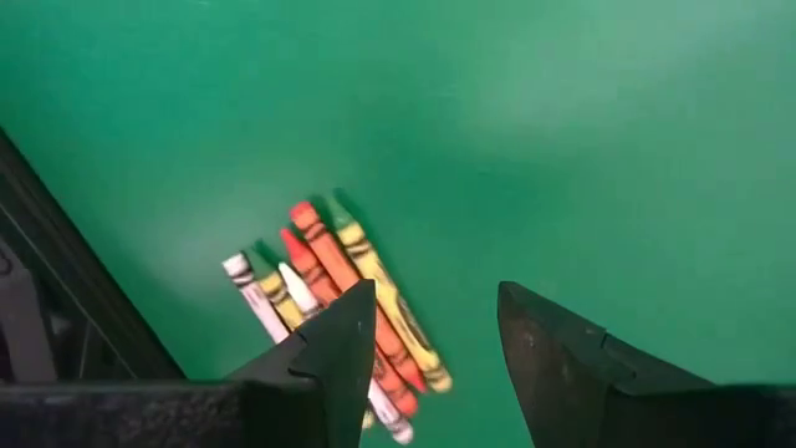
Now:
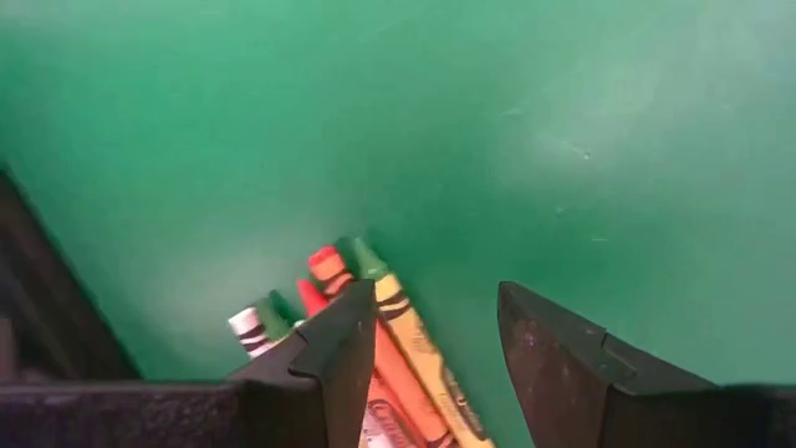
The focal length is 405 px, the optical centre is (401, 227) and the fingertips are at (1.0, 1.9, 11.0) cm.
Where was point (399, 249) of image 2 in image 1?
[364, 200]
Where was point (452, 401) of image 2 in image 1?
[404, 321]
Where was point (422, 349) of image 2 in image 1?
[381, 282]
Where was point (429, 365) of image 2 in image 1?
[387, 294]
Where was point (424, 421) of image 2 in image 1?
[383, 338]
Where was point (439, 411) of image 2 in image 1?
[395, 329]
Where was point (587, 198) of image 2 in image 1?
[518, 153]
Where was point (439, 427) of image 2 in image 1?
[395, 343]
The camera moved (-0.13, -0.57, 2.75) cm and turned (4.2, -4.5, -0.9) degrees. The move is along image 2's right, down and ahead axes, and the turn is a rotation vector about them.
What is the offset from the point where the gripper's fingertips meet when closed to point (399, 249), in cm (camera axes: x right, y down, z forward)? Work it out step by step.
In image 1: (364, 200)
Lens distortion: small
Corrected for the turn = (364, 200) rotated by (-4.2, 4.5, 0.9) degrees = (396, 229)
Disparity in y = 229 - 249 = -20 px
Pixels from centre = 229 - 227 = 2 px
Depth = (focal length * move down - pixels from centre * move ahead) / disparity = (405 * (-0.57) - 2 * 2.75) / (-20) = (-230.85 - 5.5) / (-20) = -236.35 / (-20) = 11.8 cm
Right of the camera = (x - centre x) * depth / focal length = (399 - 401) * 11.8 / 405 = -0.1 cm
Down from the camera = (y - centre y) * depth / focal length = (249 - 227) * 11.8 / 405 = 0.6 cm
Offset = (right, down, depth) - fingertips = (-0.1, 0.6, 11.8) - (1.0, 1.9, 11.0) = (-1.1, -1.3, 0.8) cm
If I closed now, would that point be between the fingertips? maybe
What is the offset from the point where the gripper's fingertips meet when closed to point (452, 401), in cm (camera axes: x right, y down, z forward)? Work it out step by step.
In image 1: (404, 321)
Lens distortion: small
Corrected for the turn = (404, 321) rotated by (-4.2, 4.5, 0.9) degrees = (435, 354)
Disparity in y = 354 - 401 = -47 px
Pixels from centre = 354 - 227 = 127 px
Depth = (focal length * move down - pixels from centre * move ahead) / disparity = (405 * (-0.57) - 127 * 2.75) / (-47) = (-230.85 - 349.25) / (-47) = -580.1 / (-47) = 12.3 cm
Right of the camera = (x - centre x) * depth / focal length = (452 - 401) * 12.3 / 405 = 1.5 cm
Down from the camera = (y - centre y) * depth / focal length = (401 - 227) * 12.3 / 405 = 5.3 cm
Offset = (right, down, depth) - fingertips = (1.5, 5.3, 12.3) - (1.0, 1.9, 11.0) = (0.5, 3.4, 1.3) cm
If I closed now, would that point be between the fingertips? no
